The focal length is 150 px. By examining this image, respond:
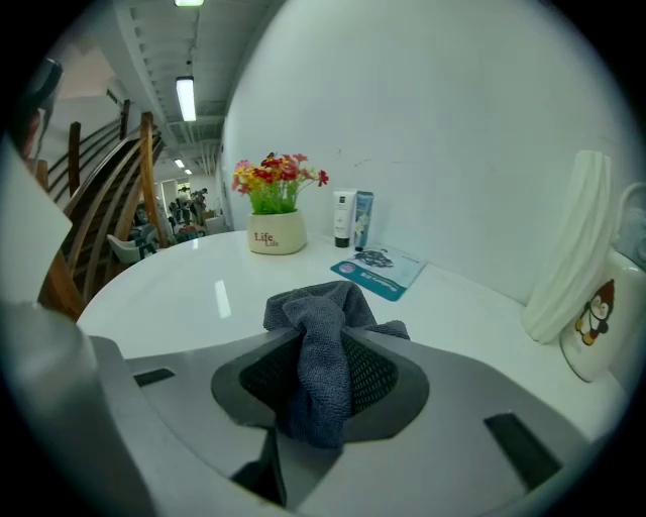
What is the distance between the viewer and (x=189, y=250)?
32.3 cm

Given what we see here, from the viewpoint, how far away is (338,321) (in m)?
0.098

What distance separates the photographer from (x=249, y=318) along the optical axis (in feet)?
0.490

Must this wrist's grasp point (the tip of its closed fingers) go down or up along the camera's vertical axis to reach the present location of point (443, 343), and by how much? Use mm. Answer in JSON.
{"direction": "down", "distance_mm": 32}

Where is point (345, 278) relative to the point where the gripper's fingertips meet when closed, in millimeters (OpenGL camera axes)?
(39, 20, -111)

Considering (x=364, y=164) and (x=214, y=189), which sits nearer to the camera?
(x=364, y=164)

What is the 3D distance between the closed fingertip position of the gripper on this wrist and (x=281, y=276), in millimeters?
134

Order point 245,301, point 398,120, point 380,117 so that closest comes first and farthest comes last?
point 245,301, point 398,120, point 380,117

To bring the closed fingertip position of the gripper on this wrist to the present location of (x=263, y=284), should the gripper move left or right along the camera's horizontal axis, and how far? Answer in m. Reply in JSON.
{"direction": "left", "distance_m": 0.078}

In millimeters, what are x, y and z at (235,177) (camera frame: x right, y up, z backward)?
(-145, 128, -215)

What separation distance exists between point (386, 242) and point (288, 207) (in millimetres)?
217

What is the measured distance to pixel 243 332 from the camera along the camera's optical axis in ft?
0.433

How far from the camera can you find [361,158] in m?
0.303

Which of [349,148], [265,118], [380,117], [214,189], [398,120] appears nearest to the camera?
[398,120]

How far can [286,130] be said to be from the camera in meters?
0.502

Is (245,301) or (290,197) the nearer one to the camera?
(245,301)

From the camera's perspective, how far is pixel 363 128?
0.895 ft

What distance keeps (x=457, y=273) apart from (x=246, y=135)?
1.431 meters

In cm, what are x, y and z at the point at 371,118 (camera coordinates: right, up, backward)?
(10.1, 28.8, -24.9)

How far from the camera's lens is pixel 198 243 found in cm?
36.9

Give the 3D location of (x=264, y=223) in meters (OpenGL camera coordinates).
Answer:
(-0.109, 0.059, -0.270)

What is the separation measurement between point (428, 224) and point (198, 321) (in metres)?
0.368

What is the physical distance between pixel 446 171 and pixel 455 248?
0.128 m

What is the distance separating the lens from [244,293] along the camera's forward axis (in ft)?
0.616

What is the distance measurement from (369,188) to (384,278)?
0.207m

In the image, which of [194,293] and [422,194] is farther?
[422,194]

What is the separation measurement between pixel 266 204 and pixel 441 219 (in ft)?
1.018
